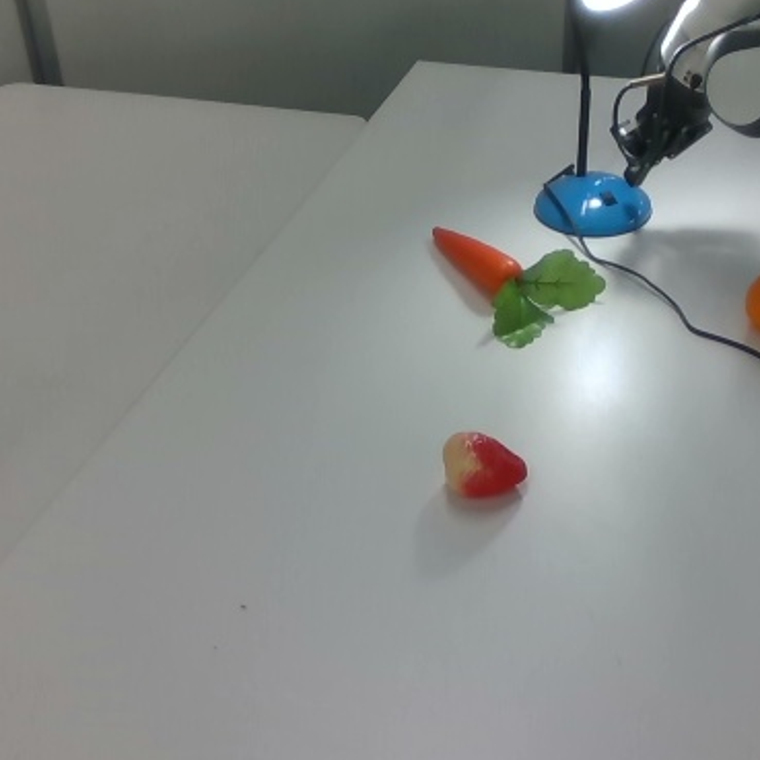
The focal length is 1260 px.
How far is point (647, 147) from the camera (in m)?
1.38
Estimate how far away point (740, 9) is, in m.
1.18
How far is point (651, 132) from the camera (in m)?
1.35
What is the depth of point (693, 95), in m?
1.29
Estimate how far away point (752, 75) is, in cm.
110.5
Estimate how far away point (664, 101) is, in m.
1.31
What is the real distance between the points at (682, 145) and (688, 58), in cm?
16.8
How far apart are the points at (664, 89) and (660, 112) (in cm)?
2.7
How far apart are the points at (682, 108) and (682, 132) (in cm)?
6.6
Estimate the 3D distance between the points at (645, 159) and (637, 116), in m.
0.07
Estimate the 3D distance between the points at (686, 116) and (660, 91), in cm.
3.8
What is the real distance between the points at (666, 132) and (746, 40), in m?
0.24
